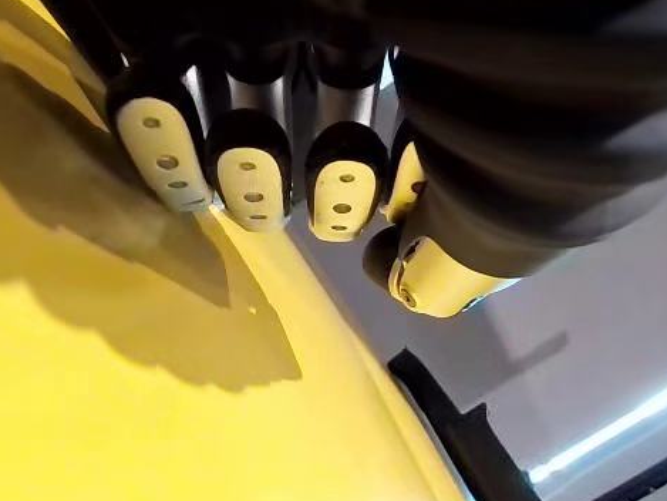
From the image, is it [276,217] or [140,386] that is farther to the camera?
[276,217]

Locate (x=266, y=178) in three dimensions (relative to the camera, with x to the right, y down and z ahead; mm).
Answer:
(-13, -14, 84)

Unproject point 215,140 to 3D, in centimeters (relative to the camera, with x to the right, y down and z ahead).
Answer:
(-2.0, -1.9, 7.4)

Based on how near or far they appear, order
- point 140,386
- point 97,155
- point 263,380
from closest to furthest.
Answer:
1. point 140,386
2. point 97,155
3. point 263,380

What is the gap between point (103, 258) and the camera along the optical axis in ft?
0.172

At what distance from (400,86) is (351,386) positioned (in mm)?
122

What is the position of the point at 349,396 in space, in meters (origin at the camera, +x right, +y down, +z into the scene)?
(0.005, 0.051, 0.150)

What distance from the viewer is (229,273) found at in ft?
0.377

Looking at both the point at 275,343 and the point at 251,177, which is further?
the point at 275,343

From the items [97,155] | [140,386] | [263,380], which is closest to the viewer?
[140,386]

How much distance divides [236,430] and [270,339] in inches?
1.80

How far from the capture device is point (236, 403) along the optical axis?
0.080 metres

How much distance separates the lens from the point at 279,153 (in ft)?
0.282

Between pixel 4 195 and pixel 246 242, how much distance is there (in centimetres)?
12.3

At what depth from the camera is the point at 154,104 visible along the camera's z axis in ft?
0.214

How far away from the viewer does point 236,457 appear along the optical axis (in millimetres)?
67

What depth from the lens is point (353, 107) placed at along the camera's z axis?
0.387 ft

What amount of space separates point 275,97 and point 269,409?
0.070 metres

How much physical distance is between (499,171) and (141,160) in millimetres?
58

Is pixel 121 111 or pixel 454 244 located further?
pixel 454 244

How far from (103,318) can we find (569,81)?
0.060m

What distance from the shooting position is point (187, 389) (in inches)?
2.61

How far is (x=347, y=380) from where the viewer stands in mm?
164
